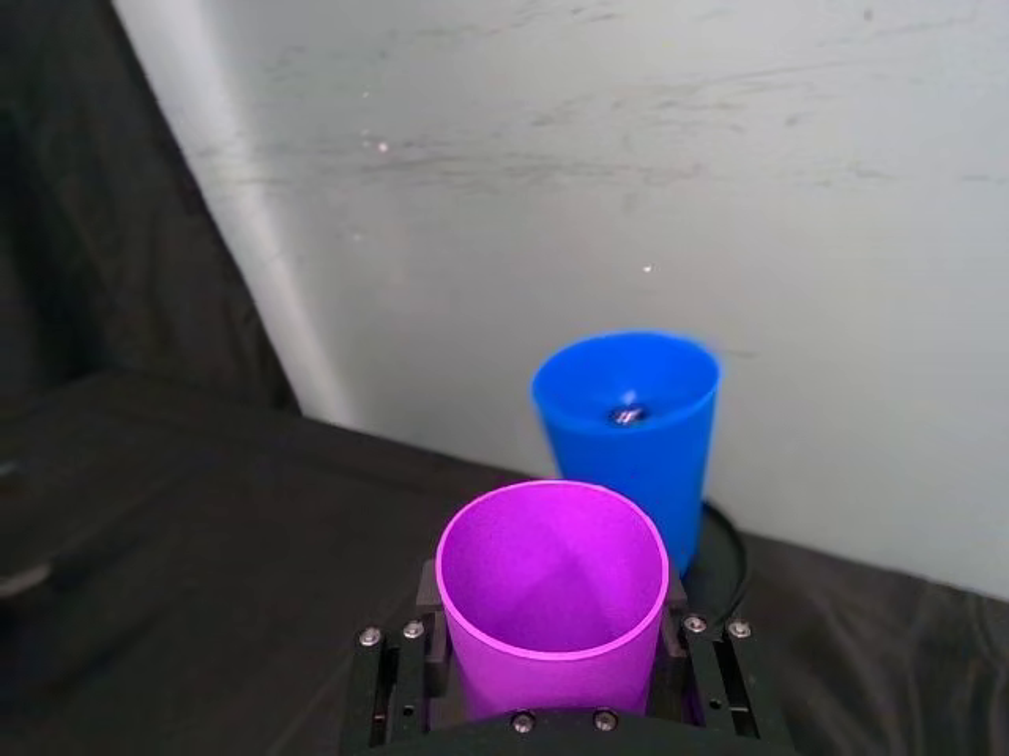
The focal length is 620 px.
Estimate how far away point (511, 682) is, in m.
0.118
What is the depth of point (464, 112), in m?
0.661
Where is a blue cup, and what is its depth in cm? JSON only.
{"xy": [625, 400], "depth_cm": 24.5}
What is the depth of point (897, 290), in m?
0.535
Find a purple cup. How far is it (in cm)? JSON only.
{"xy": [552, 567], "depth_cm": 16.1}
